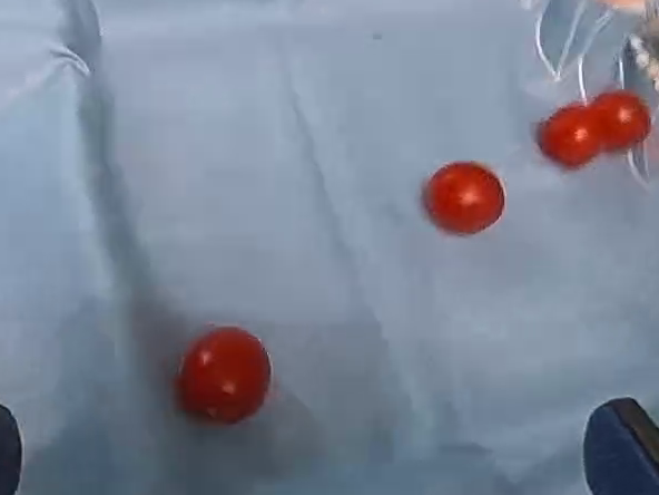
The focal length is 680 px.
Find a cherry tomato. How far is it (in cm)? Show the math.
Location: (227, 370)
Endpoints: (211, 420), (241, 329)
Size in the image = √((241 - 211)² + (420 - 329)²) = 96 px
Physical size ≈ 2.8 cm
Distance = focal length × physical size / size in the image = 680 × 2.8 / 96 = 19.8 cm
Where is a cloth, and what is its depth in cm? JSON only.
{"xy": [121, 54], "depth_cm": 29.7}
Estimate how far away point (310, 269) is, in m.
0.240
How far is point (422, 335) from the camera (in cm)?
22.9
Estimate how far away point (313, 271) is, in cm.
24.0
